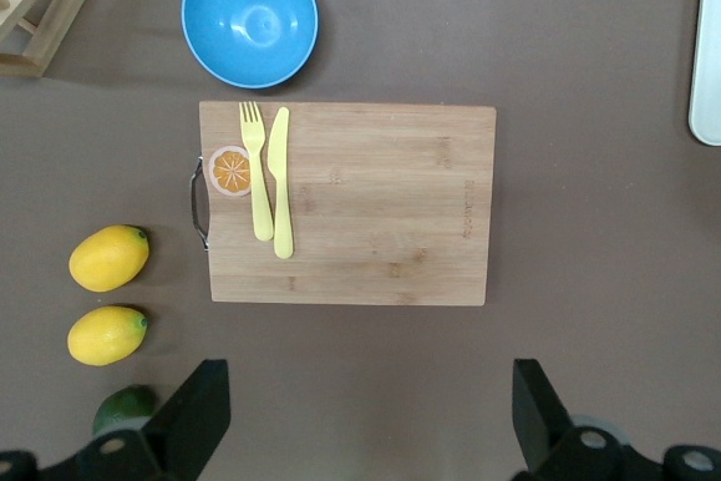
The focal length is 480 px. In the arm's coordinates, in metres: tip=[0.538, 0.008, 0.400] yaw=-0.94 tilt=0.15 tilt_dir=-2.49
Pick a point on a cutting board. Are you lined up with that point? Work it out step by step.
Cutting board: at (391, 181)
Going straight down, the gripper lands at: (392, 161)
Offset right in the picture ≈ -0.001 m
Offset up in the picture ≈ -0.023 m
Picture right, in the arm's axes = (cos(yaw), sin(yaw)) = (cos(-0.94), sin(-0.94)) = (0.590, -0.808)
Picture up, in the arm's axes = (-sin(yaw), cos(yaw)) = (0.808, 0.590)
Move = offset right × picture right + offset up × picture up = -0.001 × (0.590, -0.808) + (-0.023) × (0.808, 0.590) = (-0.019, -0.013) m
Goal = tip + move = (0.538, 0.008) + (-0.019, -0.013) = (0.519, -0.005) m
Distance to move = √((-0.019)² + (-0.013)²) = 0.023 m
Lined up (within 0.02 m)? 0.023 ≥ 0.02, so no
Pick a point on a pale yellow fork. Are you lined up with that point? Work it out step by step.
Pale yellow fork: at (253, 131)
Going straight down, the gripper lands at: (392, 161)
Offset right in the picture ≈ -0.153 m
Offset up in the picture ≈ 0.038 m
Picture right, in the arm's axes = (cos(yaw), sin(yaw)) = (cos(-0.94), sin(-0.94)) = (0.590, -0.808)
Picture up, in the arm's axes = (-sin(yaw), cos(yaw)) = (0.808, 0.590)
Move = offset right × picture right + offset up × picture up = -0.153 × (0.590, -0.808) + 0.038 × (0.808, 0.590) = (-0.060, 0.146) m
Goal = tip + move = (0.538, 0.008) + (-0.060, 0.146) = (0.478, 0.154) m
Distance to move = √((-0.060)² + 0.146²) = 0.158 m
Lined up (within 0.02 m)? 0.158 ≥ 0.02, so no
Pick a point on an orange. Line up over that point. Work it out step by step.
Orange: at (230, 160)
Going straight down, the gripper lands at: (392, 161)
Offset right in the picture ≈ -0.181 m
Offset up in the picture ≈ 0.006 m
Picture right, in the arm's axes = (cos(yaw), sin(yaw)) = (cos(-0.94), sin(-0.94)) = (0.590, -0.808)
Picture up, in the arm's axes = (-sin(yaw), cos(yaw)) = (0.808, 0.590)
Move = offset right × picture right + offset up × picture up = -0.181 × (0.590, -0.808) + 0.006 × (0.808, 0.590) = (-0.102, 0.150) m
Goal = tip + move = (0.538, 0.008) + (-0.102, 0.150) = (0.436, 0.158) m
Distance to move = √((-0.102)² + 0.150²) = 0.181 m
Lined up already (within 0.02 m)? 0.181 ≥ 0.02, so no
